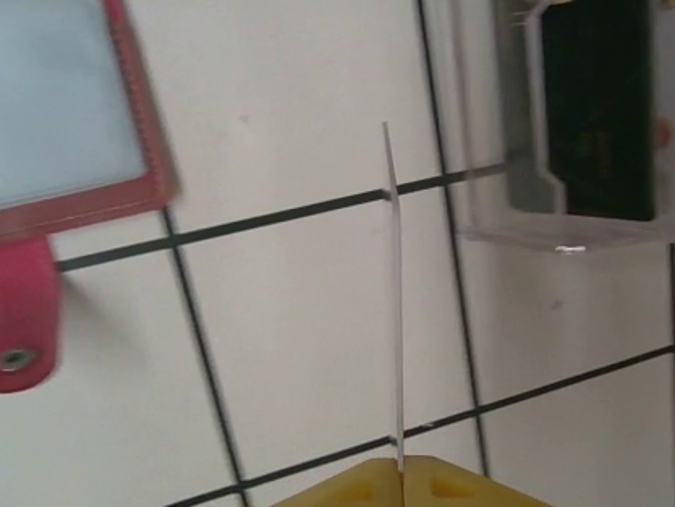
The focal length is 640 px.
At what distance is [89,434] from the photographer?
232 millimetres

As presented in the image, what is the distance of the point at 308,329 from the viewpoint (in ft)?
0.787

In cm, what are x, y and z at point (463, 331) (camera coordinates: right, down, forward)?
(5.1, 3.1, 25.4)

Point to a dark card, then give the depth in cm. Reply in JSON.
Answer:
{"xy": [596, 86], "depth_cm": 19.9}

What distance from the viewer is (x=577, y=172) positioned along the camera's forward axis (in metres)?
0.214

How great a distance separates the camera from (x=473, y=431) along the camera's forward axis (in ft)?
0.874

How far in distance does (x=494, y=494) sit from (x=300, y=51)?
174 millimetres

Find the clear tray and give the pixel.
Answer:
(468,167)

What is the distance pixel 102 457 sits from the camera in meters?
0.235

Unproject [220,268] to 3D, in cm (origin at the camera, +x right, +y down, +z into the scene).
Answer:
(-4.0, 0.5, 22.8)

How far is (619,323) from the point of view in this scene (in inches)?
10.63

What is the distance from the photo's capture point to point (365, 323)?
0.244 metres

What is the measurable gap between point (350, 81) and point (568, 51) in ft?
0.241

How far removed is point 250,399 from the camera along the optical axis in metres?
0.242

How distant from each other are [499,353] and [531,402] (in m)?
0.030

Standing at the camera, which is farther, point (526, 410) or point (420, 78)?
point (526, 410)

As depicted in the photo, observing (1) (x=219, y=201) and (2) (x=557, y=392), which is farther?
(2) (x=557, y=392)

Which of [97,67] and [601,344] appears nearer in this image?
[97,67]

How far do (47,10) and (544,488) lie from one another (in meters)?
0.267
